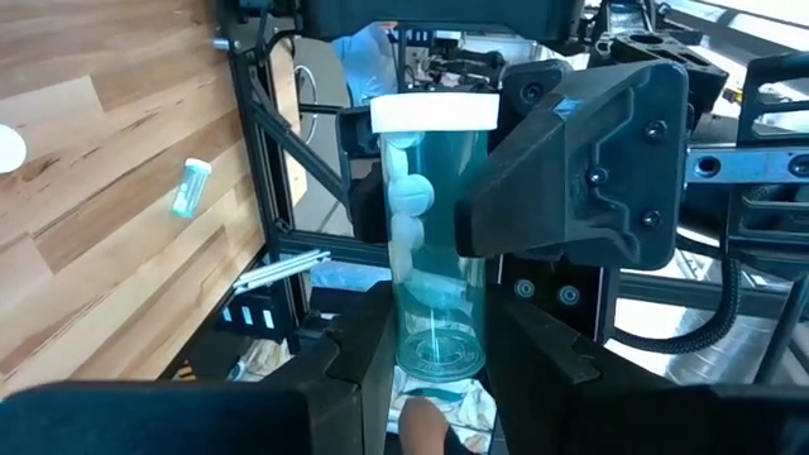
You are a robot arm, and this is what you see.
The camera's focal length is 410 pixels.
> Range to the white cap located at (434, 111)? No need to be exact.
The depth is 8cm.
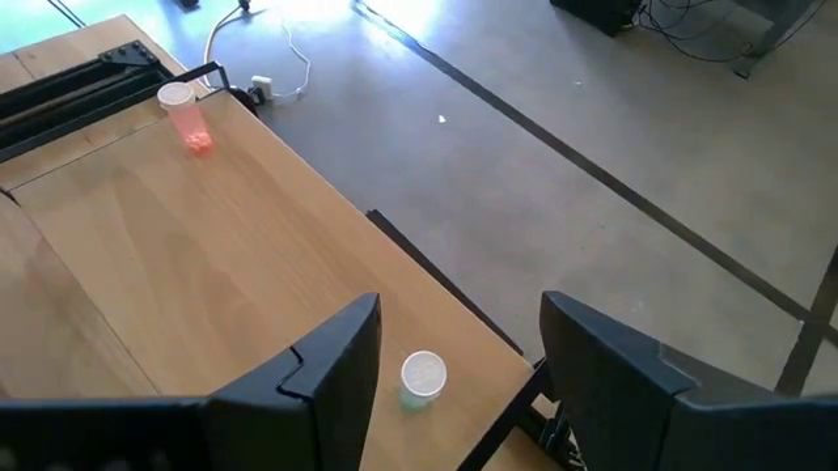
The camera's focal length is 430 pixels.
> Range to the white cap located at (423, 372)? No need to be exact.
The depth is 25cm.
